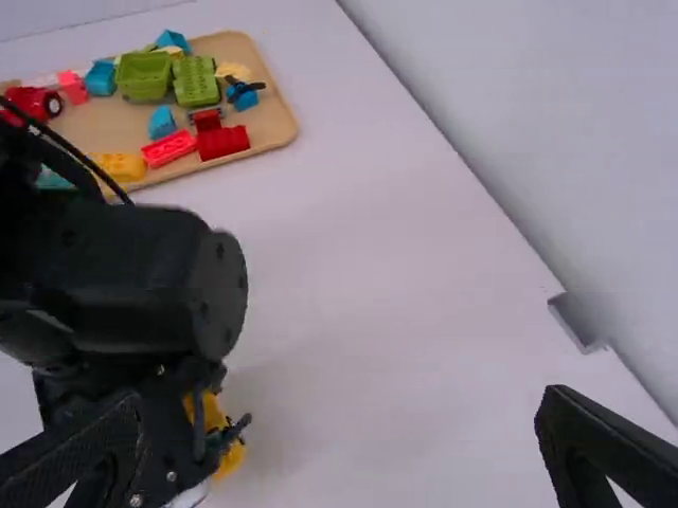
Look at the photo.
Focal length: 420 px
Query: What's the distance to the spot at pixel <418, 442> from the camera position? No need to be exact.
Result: The camera is 37 centimeters from the spot at pixel <418, 442>.
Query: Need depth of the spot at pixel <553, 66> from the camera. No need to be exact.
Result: It's 40 centimeters away.
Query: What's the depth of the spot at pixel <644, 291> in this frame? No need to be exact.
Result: The camera is 39 centimeters from the spot at pixel <644, 291>.
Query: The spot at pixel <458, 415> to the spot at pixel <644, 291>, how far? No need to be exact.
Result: Straight line: 21 centimeters.
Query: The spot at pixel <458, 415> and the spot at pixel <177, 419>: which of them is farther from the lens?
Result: My answer is the spot at pixel <458, 415>.
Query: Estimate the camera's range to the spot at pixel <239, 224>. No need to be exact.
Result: It's 48 centimeters away.
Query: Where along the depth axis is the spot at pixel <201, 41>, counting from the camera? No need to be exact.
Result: The depth is 65 centimeters.
